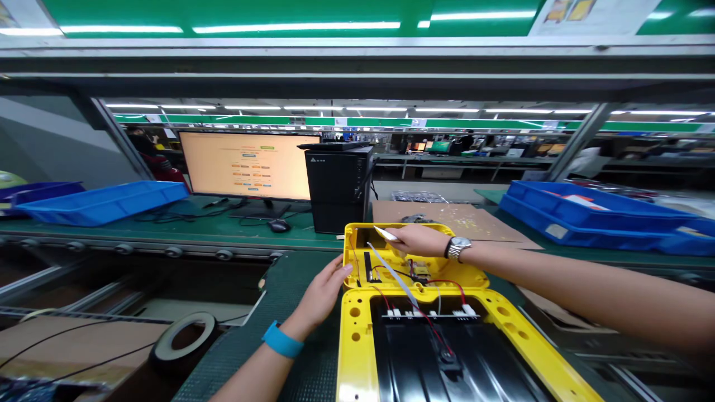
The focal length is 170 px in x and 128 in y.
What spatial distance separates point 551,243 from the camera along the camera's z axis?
0.590 meters

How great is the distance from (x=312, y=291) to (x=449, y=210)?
74.4 cm

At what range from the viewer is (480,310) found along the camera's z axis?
0.280m

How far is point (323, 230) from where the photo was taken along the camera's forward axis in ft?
1.952

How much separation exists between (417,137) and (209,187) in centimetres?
448.0

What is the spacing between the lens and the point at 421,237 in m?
0.320

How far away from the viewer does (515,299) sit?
1.252 ft

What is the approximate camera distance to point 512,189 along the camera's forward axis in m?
0.796

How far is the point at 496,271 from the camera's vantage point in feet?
0.846

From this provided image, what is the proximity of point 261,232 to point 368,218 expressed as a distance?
0.404 m

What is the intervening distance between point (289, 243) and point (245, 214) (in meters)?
0.322

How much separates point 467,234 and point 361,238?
1.282 feet

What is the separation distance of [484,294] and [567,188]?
0.965 metres

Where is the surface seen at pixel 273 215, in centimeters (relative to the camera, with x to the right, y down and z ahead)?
(-34.4, 7.6, 74.1)

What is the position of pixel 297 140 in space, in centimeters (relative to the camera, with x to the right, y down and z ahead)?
(-20.2, -28.8, 61.3)

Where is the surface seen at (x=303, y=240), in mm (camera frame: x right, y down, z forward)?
(-170, 167, 583)

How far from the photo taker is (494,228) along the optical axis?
0.649 metres

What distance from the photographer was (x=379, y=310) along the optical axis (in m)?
0.253
